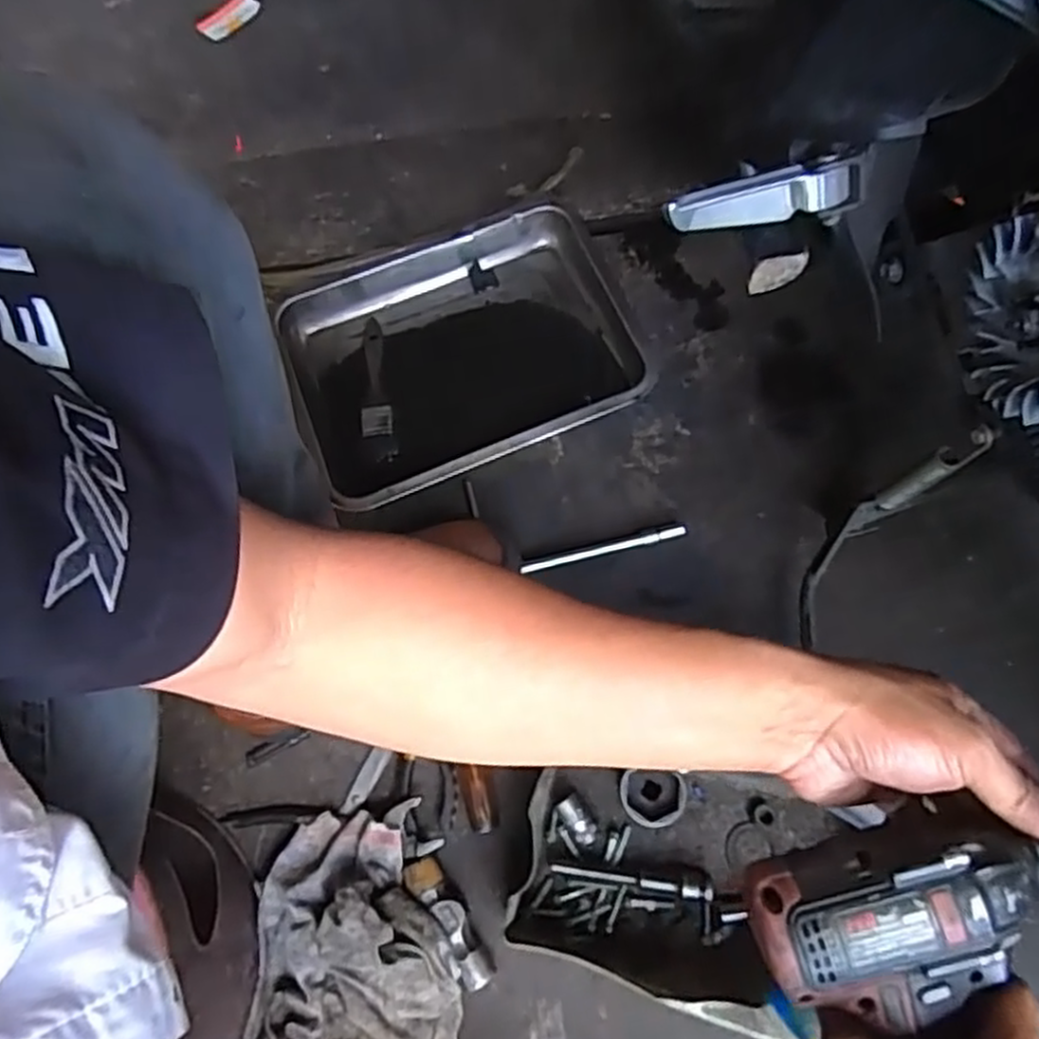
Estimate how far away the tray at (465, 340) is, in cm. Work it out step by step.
Edge pixels: (299, 416), (615, 288)
Physical size ≈ 35.3 cm
Size in pixels = √((615 - 299)² + (416 - 288)²) = 341 px
Focal length ≈ 760 px
Distance = focal length · physical size / size in pixels = 760 · 35.3 / 341 = 78.7 cm
